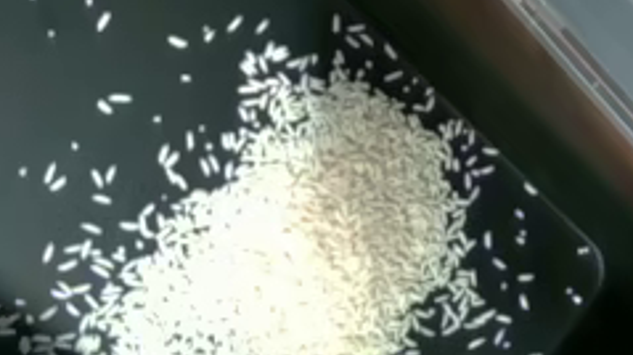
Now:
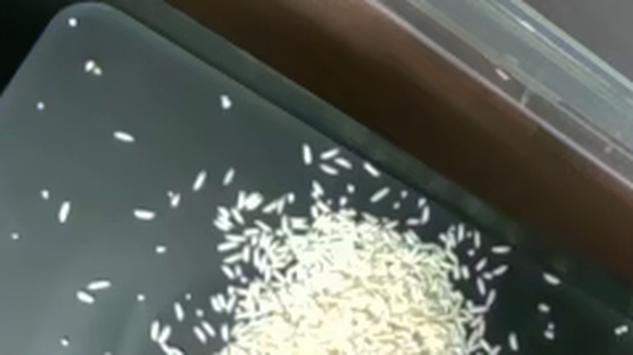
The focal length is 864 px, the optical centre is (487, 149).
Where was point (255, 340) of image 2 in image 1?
[256, 183]
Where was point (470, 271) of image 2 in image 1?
[460, 165]
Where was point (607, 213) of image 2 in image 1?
[586, 142]
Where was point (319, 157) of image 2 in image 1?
[346, 29]
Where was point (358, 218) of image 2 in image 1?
[371, 92]
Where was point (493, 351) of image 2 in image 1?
[469, 244]
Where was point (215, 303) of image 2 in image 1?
[225, 140]
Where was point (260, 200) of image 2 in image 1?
[286, 54]
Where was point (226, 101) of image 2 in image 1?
out of view
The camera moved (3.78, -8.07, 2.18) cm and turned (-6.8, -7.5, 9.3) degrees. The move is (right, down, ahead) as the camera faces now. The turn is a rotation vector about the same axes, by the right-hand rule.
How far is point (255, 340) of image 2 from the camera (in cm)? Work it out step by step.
Same point in image 1: (256, 183)
Lens distortion: small
Without the rotation = (256, 183) rotated by (6.8, 7.5, -9.3) degrees = (373, 108)
Disparity in y = 108 - 340 = -232 px
Pixels from centre = 108 - 149 = -41 px
Depth = (focal length · move down - pixels from centre · move ahead) / disparity = (864 · (-8.07) - (-41) · 2.18) / (-232) = (-6972.48 - (-89.38)) / (-232) = -6883.1 / (-232) = 29.7 cm
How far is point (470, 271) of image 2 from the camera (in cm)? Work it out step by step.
Same point in image 1: (460, 165)
Lens distortion: small
Without the rotation = (460, 165) rotated by (6.8, 7.5, -9.3) degrees = (568, 57)
Disparity in y = 57 - 271 = -214 px
Pixels from centre = 57 - 149 = -92 px
Depth = (focal length · move down - pixels from centre · move ahead) / disparity = (864 · (-8.07) - (-92) · 2.18) / (-214) = (-6972.48 - (-200.56)) / (-214) = -6771.92 / (-214) = 31.6 cm
